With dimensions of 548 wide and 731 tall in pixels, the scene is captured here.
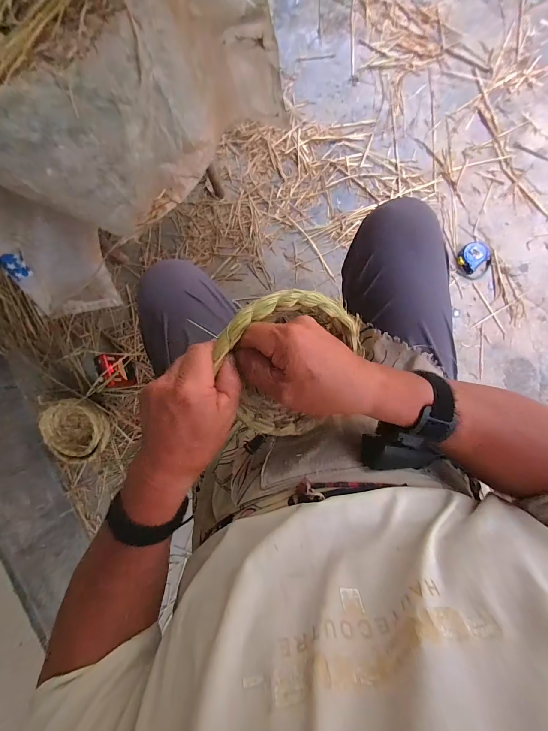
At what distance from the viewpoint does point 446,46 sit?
2.926ft

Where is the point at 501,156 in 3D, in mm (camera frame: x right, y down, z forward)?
(655, -602, 887)

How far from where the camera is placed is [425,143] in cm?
89.2

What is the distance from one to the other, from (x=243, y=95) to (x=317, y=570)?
0.820 metres

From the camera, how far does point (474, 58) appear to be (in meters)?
0.892

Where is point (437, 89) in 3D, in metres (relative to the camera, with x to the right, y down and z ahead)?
(0.476, -0.802, 0.895)

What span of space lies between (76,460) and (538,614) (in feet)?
3.362

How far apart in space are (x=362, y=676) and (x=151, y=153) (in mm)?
730

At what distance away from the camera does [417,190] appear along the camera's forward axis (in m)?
0.894

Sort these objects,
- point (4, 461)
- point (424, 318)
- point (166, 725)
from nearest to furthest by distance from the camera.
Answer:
point (166, 725) < point (424, 318) < point (4, 461)

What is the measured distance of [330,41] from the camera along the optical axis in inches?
35.90

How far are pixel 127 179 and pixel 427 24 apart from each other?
1.034 m

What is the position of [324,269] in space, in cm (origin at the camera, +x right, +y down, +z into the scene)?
(15.1, -28.5, 91.3)

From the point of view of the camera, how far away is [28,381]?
984 millimetres

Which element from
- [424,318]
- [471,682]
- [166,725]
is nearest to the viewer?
[471,682]

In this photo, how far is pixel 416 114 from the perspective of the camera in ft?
2.940

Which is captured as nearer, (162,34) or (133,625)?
(133,625)

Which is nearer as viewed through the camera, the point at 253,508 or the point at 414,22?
the point at 253,508

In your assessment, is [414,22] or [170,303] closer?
[170,303]

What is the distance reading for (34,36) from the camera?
1.354 ft

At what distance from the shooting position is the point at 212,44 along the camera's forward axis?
0.535m

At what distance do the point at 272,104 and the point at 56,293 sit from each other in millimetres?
611

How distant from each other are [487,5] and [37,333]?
1.637 m
